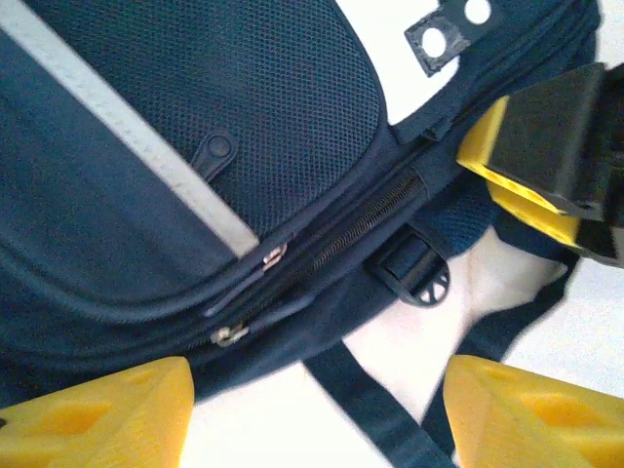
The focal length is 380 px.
Operator: To center the backpack at <148, 189> on the gripper's axis, what sideways and vertical motion is required?
Robot: Left by 5.5 cm / up by 3.0 cm.
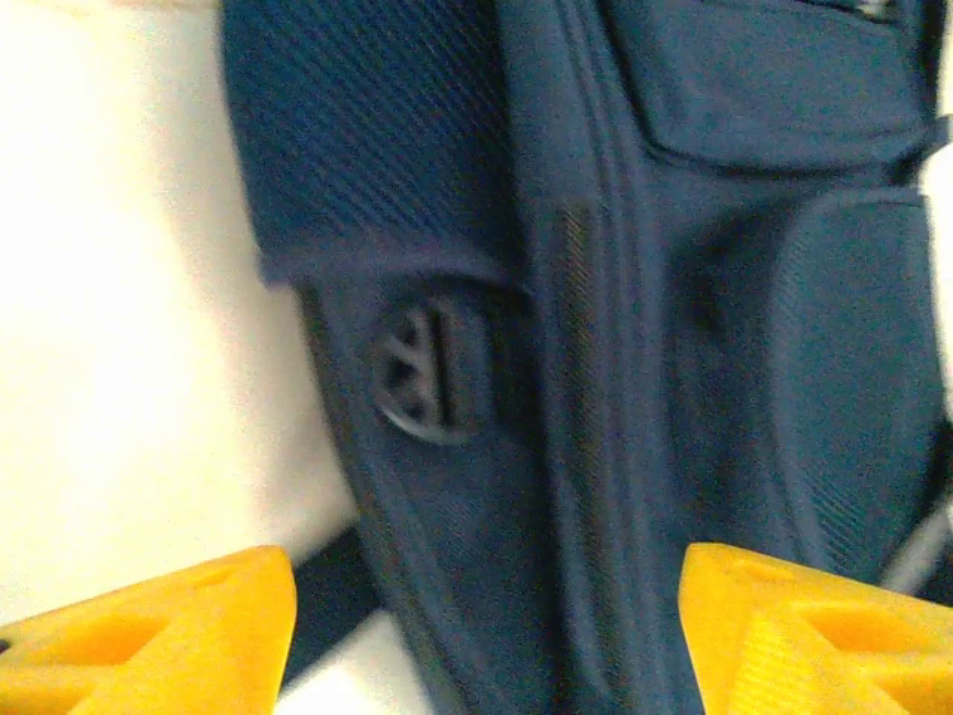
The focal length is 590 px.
Operator: To center the backpack at <600, 246> on the gripper's axis, what sideways and vertical motion is required?
Robot: Right by 2.1 cm / up by 4.1 cm.
